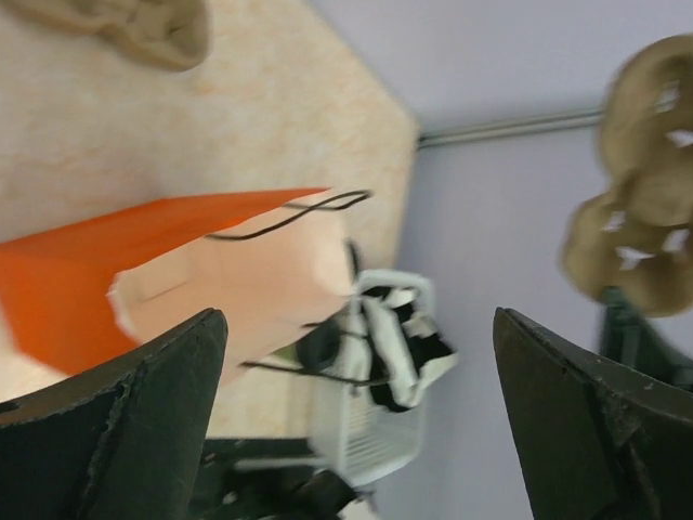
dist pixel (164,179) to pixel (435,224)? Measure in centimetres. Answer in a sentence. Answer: The vector from pixel (164,179) to pixel (435,224) has a length of 64.5 centimetres.
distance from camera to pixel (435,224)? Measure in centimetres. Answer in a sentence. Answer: The z-distance from the camera to pixel (435,224) is 106.9 centimetres.
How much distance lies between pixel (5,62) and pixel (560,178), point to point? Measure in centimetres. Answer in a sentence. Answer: From pixel (5,62) to pixel (560,178) it is 89.6 centimetres.
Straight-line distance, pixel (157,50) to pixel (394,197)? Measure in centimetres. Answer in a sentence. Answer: A straight line from pixel (157,50) to pixel (394,197) would be 60.1 centimetres long.
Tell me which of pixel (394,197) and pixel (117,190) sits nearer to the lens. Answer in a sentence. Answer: Comparing pixel (394,197) with pixel (117,190), the nearer to the camera is pixel (117,190).
